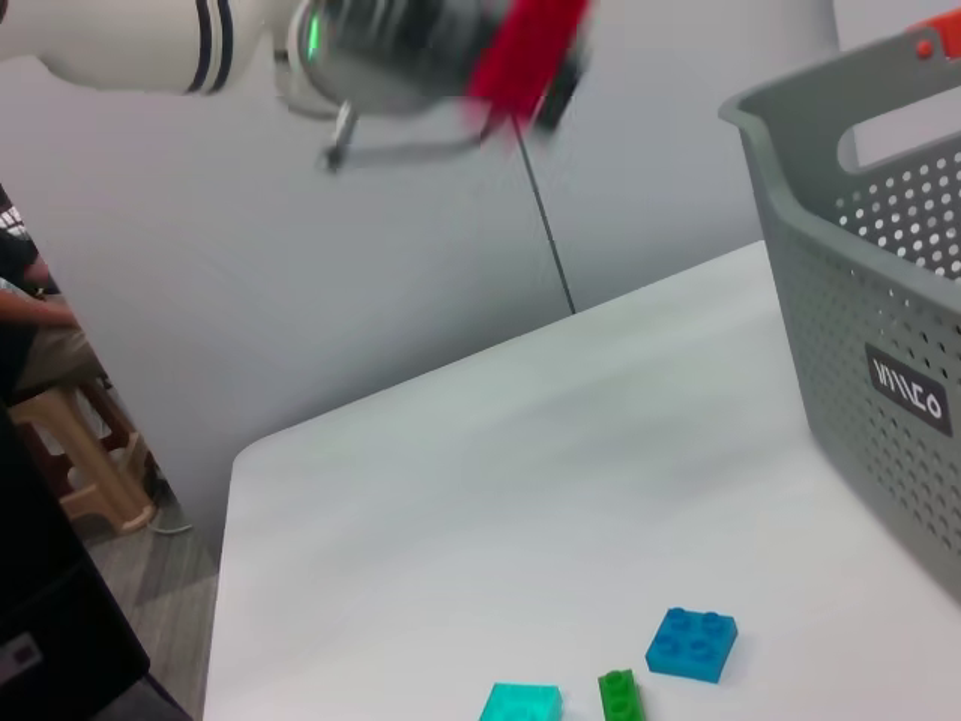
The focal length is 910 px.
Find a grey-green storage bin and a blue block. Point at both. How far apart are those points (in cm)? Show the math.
Grey-green storage bin: pixel (903, 383), depth ≈ 35.6 cm
Blue block: pixel (692, 645), depth ≈ 40.5 cm
Offset across the image ≈ 13.6 cm
Depth offset = 40.5 - 35.6 = 4.9 cm
Distance = sqrt(offset across the image^2 + depth offset^2) = sqrt(13.6^2 + 4.9^2) = 14.5 cm
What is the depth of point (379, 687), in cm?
45.6
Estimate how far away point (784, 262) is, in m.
0.445
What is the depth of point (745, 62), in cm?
78.5
